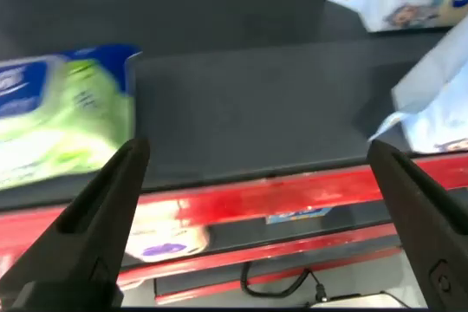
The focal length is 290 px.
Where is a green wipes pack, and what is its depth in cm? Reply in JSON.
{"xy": [48, 112], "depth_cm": 19.2}
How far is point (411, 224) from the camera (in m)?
0.095
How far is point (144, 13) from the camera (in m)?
0.324
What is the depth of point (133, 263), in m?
0.603
